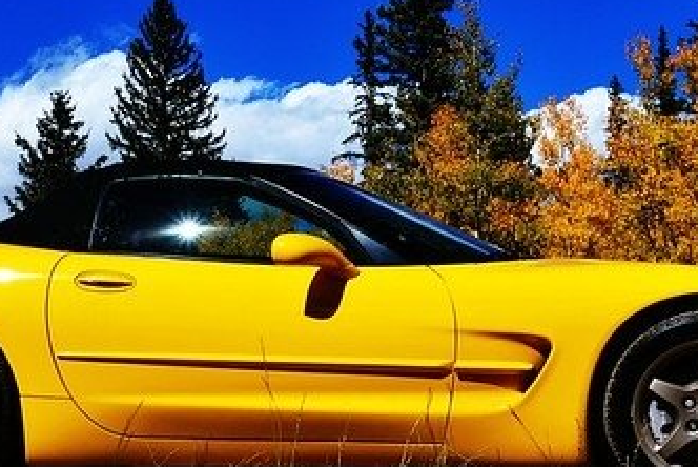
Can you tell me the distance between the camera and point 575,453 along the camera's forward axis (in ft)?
10.2

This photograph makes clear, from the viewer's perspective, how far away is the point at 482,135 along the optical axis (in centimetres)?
2781

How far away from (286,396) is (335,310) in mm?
313

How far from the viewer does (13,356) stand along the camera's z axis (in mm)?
3324

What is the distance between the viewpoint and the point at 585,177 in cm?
3530

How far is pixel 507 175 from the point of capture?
2703 centimetres

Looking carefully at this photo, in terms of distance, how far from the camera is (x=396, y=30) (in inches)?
1750

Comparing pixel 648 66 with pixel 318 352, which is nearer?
pixel 318 352

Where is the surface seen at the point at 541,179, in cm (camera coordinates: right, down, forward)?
(622, -172, 3240)

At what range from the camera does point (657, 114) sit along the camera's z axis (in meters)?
33.8

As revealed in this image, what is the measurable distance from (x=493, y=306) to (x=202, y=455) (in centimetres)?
105

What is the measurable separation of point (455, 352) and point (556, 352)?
12.5 inches

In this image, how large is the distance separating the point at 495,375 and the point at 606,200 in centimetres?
3192

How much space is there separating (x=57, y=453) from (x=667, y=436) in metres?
1.98

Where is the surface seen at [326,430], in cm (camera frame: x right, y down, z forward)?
(-7, 62, 316)

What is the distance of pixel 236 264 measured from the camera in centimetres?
332

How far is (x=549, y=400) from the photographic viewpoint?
312cm

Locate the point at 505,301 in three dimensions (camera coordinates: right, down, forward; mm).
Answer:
(500, 219, 3183)

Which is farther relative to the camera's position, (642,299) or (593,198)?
(593,198)

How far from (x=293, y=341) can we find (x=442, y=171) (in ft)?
81.6

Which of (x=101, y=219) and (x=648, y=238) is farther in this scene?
(x=648, y=238)
